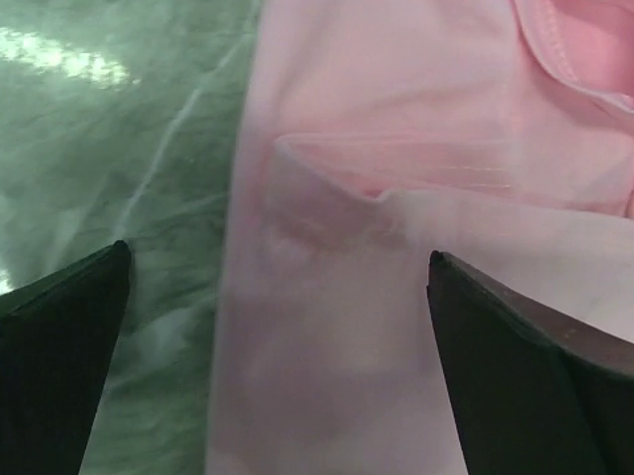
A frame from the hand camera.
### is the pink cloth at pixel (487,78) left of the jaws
No.

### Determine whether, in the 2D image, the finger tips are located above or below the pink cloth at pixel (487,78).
Below.

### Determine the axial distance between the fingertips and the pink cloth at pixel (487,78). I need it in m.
~0.069 m.

